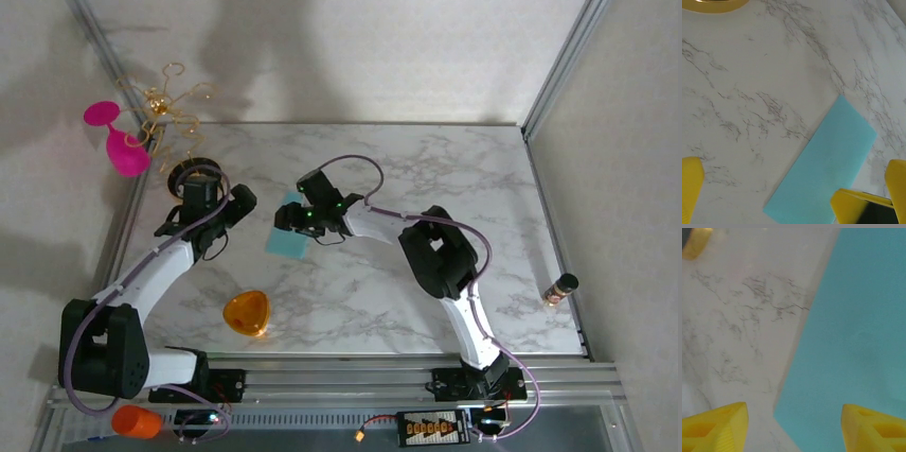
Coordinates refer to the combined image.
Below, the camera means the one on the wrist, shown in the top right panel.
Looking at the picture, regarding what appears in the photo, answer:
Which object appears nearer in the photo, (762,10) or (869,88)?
(762,10)

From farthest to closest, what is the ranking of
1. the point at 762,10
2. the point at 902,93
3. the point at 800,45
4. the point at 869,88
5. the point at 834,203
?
the point at 902,93
the point at 869,88
the point at 800,45
the point at 762,10
the point at 834,203

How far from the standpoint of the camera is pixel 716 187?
0.186 meters

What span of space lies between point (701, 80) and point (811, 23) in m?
0.179

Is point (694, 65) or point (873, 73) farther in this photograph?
point (873, 73)

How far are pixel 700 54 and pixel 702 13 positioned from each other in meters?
0.047

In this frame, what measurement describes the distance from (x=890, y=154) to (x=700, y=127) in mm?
319

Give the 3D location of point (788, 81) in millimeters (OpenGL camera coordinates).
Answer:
(-7, 40, -242)

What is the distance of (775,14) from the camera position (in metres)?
0.242

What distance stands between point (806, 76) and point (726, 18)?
123 millimetres

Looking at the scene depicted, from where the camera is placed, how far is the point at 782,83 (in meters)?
0.237

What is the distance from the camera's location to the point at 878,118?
1.077ft

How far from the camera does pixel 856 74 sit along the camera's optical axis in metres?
0.310

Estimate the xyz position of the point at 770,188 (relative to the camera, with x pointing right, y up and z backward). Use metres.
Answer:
(-0.027, -0.091, -0.215)

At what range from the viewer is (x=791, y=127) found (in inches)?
9.34

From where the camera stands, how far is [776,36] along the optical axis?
0.239 metres

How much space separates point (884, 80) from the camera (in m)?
0.349
